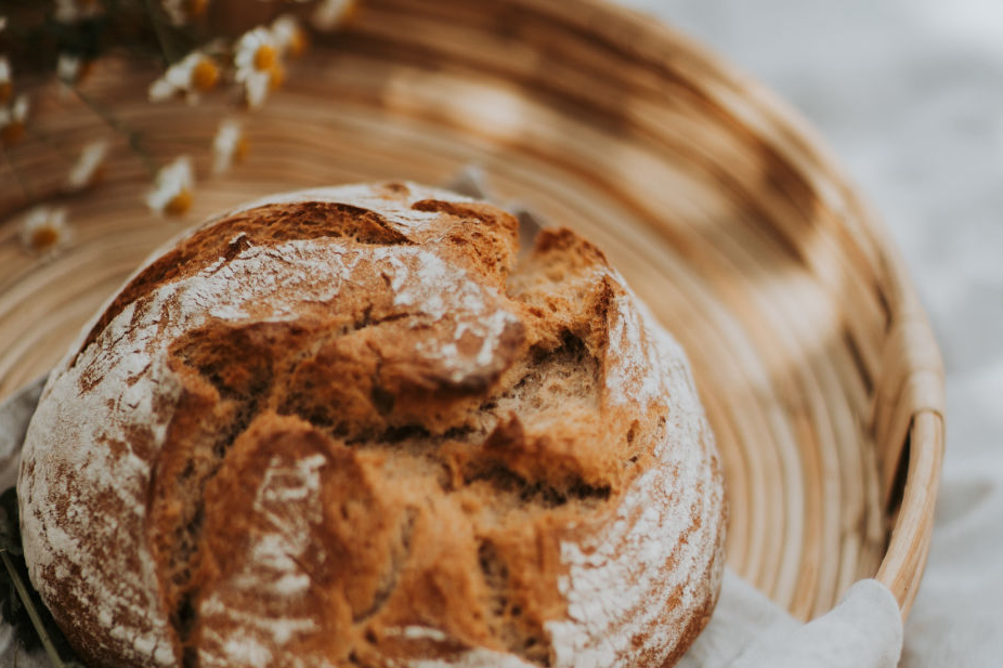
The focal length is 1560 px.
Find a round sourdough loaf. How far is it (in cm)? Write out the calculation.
Position in the image: (378, 466)
Endpoints: (25, 445), (719, 492)
Span in the image = √((719 − 25)² + (492 − 445)²) = 696 px
True span ≈ 20.5 cm
Distance = focal length × true span / span in the image = 1560 × 20.5 / 696 = 45.9 cm
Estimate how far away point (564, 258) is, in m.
0.513
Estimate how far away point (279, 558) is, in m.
0.438
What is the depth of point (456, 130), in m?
0.664
